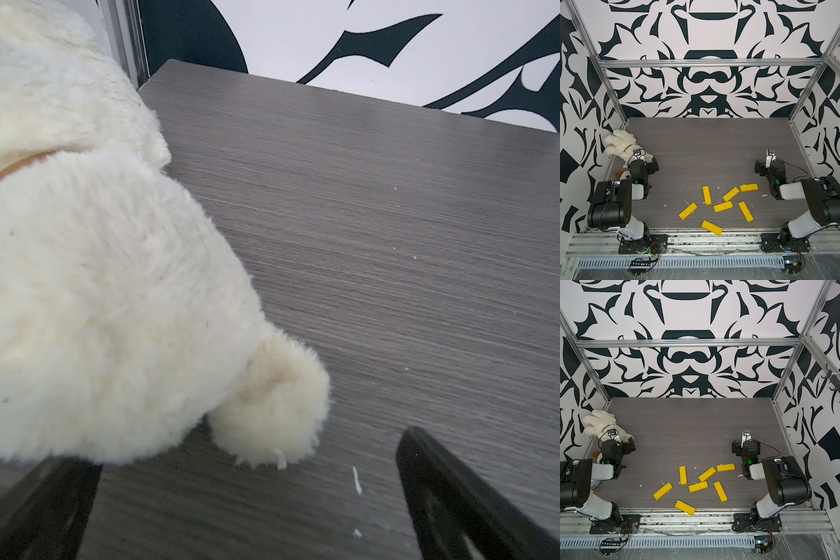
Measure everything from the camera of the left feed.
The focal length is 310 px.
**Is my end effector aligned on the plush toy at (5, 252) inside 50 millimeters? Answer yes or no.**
no

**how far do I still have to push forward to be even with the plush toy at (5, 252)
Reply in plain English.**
The plush toy at (5, 252): 12 millimeters.

